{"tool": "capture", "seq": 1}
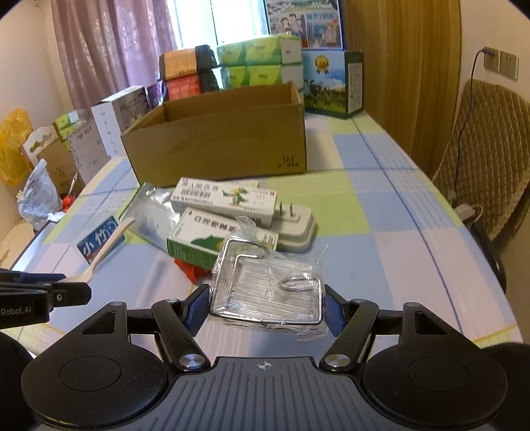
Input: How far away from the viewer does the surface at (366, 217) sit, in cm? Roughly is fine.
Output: Roughly 34 cm
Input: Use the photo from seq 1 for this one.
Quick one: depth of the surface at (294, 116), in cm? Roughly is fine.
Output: Roughly 37 cm
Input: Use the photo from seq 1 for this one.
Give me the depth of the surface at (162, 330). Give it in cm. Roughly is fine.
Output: Roughly 7 cm
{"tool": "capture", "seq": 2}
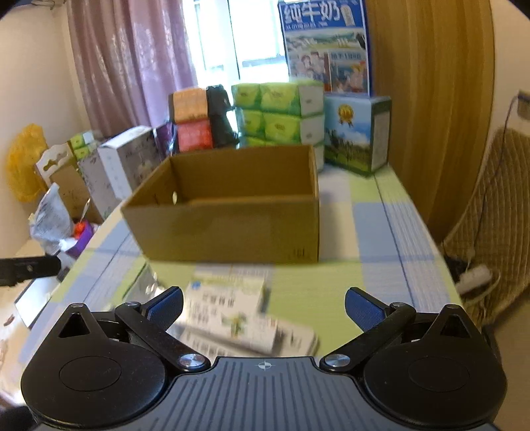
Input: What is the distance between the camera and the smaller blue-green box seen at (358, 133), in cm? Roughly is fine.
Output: Roughly 55 cm
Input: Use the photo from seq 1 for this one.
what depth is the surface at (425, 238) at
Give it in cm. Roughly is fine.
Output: Roughly 29 cm
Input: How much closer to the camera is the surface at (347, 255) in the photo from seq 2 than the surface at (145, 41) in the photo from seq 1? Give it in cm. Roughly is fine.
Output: 74 cm
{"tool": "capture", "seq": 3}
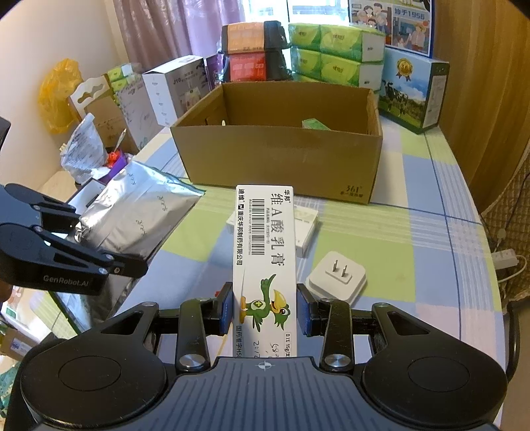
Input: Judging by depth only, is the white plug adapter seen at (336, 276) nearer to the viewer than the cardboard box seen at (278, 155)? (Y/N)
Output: Y
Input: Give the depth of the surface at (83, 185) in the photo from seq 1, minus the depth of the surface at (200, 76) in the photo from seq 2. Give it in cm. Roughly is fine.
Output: -29 cm
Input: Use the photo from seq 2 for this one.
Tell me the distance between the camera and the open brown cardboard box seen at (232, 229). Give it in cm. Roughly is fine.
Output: Roughly 38 cm
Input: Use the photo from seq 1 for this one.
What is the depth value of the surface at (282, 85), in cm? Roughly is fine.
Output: Roughly 51 cm
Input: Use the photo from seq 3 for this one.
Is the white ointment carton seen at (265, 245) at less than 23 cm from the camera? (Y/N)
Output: Y
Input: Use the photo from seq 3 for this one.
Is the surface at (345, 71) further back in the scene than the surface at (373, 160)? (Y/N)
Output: Y
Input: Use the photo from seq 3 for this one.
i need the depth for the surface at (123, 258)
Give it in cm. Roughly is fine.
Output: Roughly 18 cm
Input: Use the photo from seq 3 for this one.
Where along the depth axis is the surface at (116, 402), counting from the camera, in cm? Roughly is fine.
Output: Roughly 4 cm
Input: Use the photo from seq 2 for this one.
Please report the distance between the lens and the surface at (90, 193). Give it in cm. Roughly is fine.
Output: Roughly 105 cm
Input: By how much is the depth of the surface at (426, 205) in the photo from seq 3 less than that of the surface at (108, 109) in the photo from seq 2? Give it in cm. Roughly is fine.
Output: 110 cm
